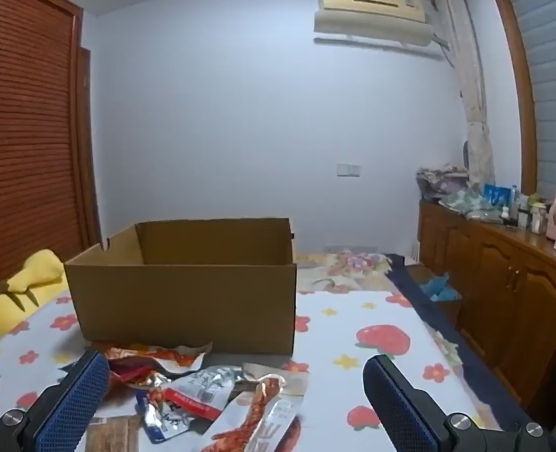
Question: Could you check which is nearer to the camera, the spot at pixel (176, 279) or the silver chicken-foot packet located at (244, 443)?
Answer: The silver chicken-foot packet located at (244, 443)

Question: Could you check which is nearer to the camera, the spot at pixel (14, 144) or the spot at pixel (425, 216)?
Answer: The spot at pixel (14, 144)

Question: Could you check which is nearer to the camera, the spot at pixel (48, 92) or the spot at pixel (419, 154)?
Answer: The spot at pixel (48, 92)

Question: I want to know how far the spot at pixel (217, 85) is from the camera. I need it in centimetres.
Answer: 204 centimeters

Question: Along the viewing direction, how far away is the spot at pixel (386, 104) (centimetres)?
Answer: 207 centimeters

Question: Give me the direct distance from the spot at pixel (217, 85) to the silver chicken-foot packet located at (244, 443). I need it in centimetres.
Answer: 224 centimeters

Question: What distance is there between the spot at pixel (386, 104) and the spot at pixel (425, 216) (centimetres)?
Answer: 86 centimeters

